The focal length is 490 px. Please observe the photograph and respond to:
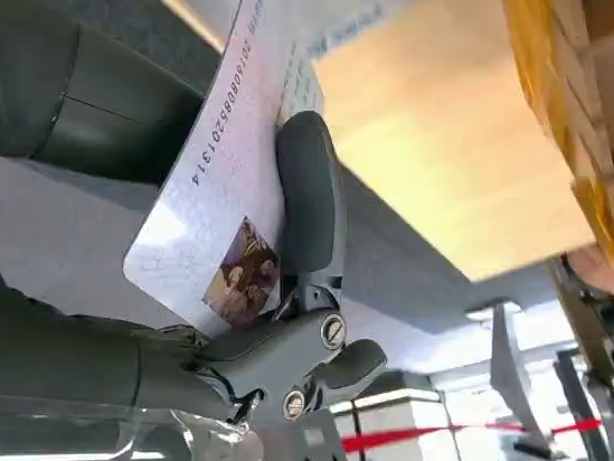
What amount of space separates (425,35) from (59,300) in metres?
2.261

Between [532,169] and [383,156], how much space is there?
134mm

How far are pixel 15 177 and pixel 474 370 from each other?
5030 mm

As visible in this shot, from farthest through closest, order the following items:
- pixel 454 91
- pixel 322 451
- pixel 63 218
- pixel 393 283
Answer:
pixel 393 283, pixel 63 218, pixel 322 451, pixel 454 91

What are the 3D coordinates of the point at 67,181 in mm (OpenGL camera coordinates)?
(-725, 147, -1427)

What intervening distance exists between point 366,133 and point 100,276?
195.4 cm

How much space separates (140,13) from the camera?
1.026m

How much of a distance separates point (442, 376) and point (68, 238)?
467.6 cm

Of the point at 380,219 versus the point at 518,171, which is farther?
the point at 380,219

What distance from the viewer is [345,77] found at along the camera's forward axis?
26.5cm

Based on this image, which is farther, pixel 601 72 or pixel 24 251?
pixel 24 251

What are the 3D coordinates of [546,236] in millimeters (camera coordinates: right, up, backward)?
(247, -7, -512)

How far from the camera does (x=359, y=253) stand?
2303 millimetres

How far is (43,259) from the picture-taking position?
178.7 centimetres

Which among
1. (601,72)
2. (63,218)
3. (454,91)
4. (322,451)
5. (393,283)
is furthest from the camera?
(393,283)

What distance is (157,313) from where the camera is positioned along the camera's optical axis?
2.490m

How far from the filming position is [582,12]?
13.9 centimetres

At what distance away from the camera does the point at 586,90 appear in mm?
155

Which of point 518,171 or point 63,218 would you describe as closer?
point 518,171

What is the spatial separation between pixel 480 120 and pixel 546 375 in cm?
554.7

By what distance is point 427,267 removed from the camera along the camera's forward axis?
2619mm

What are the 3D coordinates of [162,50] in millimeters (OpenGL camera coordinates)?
(-339, 420, -1119)

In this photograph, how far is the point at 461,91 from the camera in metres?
0.290
